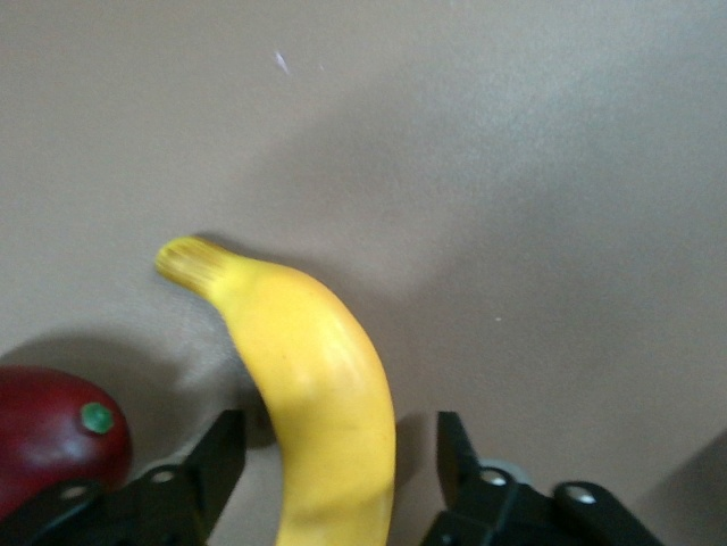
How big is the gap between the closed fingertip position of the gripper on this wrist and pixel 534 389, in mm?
78

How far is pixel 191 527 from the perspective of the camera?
8.6 cm

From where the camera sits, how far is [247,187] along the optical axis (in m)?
0.160

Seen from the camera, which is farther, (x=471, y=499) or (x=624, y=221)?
(x=624, y=221)

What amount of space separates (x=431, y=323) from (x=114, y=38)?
0.503 feet

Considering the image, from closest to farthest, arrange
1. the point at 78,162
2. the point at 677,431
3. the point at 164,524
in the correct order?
1. the point at 164,524
2. the point at 78,162
3. the point at 677,431

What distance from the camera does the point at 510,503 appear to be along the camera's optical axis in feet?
0.338

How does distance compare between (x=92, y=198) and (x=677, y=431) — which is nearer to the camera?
(x=92, y=198)

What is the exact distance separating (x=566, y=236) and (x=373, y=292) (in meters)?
0.078

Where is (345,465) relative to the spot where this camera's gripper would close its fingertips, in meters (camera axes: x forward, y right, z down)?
(-0.037, 0.004, -0.008)

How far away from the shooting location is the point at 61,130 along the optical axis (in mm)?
154

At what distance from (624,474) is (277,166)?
0.594 ft

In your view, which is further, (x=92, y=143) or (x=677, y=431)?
(x=677, y=431)

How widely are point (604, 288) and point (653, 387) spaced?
0.148 feet

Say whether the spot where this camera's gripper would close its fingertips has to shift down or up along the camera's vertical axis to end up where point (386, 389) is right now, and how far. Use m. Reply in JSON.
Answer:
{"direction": "up", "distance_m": 0.027}

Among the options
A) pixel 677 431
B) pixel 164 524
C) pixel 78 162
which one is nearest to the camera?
pixel 164 524

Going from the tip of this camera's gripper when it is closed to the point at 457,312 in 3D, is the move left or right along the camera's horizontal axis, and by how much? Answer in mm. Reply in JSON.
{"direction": "right", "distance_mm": 45}

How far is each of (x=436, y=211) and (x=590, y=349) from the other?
8.2cm

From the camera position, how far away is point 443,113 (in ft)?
0.541

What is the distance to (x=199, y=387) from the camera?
160 mm

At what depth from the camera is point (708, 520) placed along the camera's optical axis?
17.8 cm

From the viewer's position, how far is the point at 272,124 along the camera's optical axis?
6.29 inches

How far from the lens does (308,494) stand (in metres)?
0.128

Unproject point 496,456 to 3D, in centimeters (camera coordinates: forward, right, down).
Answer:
(17.0, 5.0, 6.9)

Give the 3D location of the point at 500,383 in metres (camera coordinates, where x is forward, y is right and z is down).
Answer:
(0.169, 0.051, 0.041)

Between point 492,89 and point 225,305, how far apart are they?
125 millimetres

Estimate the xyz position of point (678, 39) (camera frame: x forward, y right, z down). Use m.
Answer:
(0.172, 0.122, -0.094)
